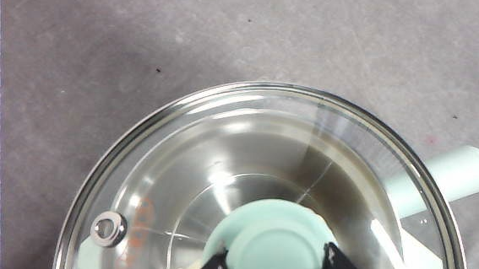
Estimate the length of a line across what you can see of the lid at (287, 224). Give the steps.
Real size ≈ 15.2 cm
Opposite edges: (65, 224), (454, 224)
Size in pixels = 454 - 65 = 389 px
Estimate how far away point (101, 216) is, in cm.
14.6
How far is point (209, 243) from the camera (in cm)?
12.5
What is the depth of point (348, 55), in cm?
39.3
